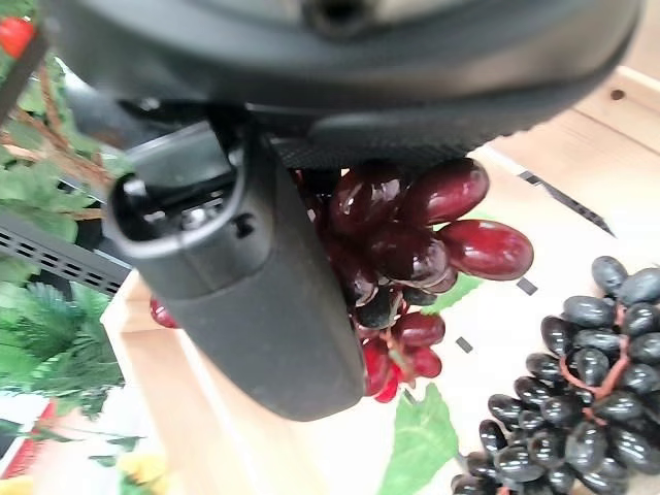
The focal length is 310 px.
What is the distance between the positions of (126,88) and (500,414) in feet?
0.802

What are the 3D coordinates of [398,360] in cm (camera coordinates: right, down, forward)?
(3.1, 4.7, 13.8)

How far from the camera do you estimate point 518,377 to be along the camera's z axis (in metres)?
0.204

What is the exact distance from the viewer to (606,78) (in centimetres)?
5.1

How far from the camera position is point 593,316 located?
0.583 ft

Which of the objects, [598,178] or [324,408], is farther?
[598,178]

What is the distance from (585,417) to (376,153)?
188mm

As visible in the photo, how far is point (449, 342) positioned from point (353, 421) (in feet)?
0.363

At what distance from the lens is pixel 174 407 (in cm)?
28.4

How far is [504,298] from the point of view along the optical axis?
0.717ft

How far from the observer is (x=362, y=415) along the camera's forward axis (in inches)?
10.46

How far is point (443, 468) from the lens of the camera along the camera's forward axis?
227 mm

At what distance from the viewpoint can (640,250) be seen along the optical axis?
178 mm

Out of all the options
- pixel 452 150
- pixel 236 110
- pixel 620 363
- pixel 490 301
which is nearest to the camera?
pixel 236 110

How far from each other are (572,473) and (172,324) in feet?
0.676

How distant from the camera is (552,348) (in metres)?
0.189

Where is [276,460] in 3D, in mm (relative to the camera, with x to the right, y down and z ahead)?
(-48, 188, 283)

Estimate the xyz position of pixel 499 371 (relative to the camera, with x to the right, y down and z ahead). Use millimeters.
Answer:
(119, 80, 215)

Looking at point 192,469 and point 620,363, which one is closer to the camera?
point 620,363

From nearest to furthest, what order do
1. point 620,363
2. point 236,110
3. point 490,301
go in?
point 236,110 < point 620,363 < point 490,301

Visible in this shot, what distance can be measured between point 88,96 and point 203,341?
0.046 metres

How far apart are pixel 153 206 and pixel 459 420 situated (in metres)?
0.248

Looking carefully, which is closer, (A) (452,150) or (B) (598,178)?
(A) (452,150)
